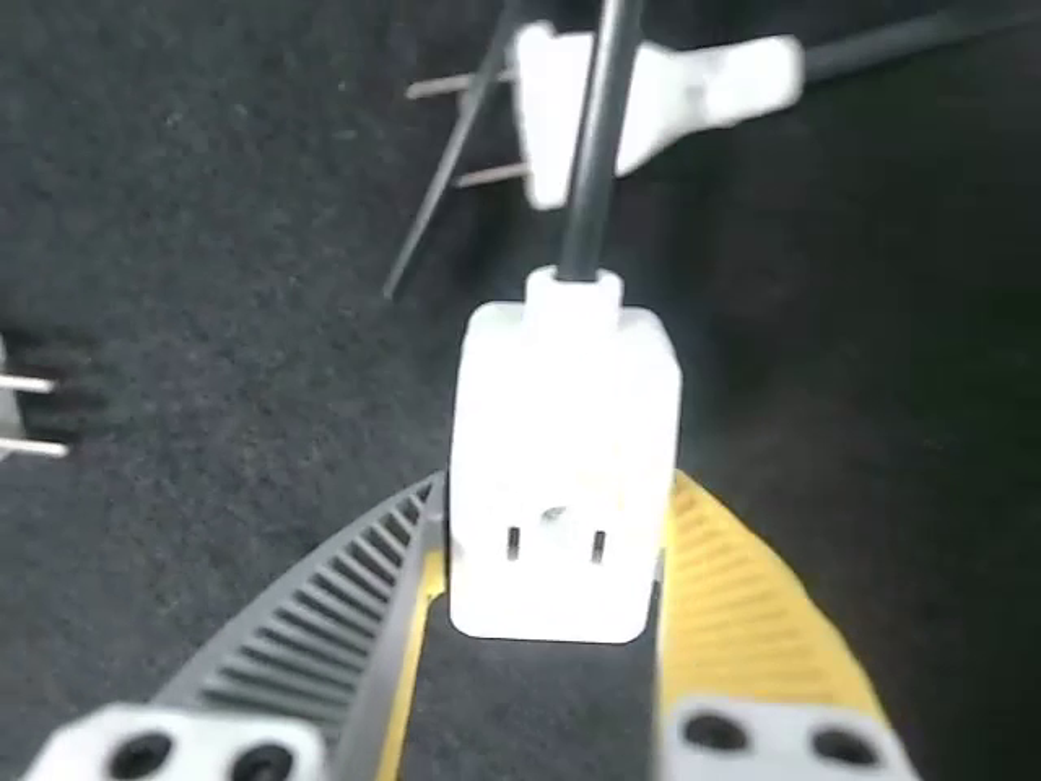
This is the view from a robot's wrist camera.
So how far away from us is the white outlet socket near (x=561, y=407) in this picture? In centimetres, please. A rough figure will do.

Approx. 10cm

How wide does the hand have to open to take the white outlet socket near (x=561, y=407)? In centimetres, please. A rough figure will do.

Approx. 3cm

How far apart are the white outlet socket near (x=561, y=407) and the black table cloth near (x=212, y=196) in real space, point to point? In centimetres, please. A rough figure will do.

Approx. 6cm

